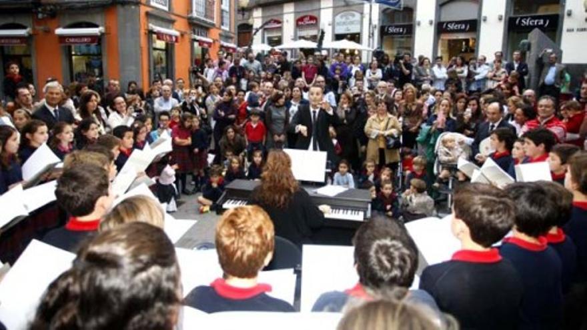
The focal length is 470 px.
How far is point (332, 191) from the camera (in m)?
4.926
